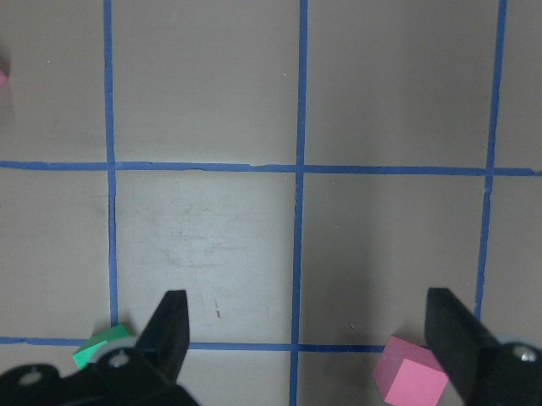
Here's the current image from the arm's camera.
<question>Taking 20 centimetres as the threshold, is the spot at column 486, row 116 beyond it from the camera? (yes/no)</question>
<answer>yes</answer>
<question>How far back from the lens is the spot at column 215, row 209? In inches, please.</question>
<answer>approximately 20.0 inches</answer>
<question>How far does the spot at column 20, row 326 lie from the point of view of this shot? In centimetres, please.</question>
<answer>approximately 52.7 centimetres</answer>
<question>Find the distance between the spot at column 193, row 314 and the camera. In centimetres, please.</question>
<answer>approximately 52.4 centimetres</answer>
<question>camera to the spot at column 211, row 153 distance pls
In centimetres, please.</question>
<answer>approximately 50.0 centimetres</answer>
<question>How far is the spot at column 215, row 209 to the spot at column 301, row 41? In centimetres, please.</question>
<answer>approximately 23.5 centimetres</answer>
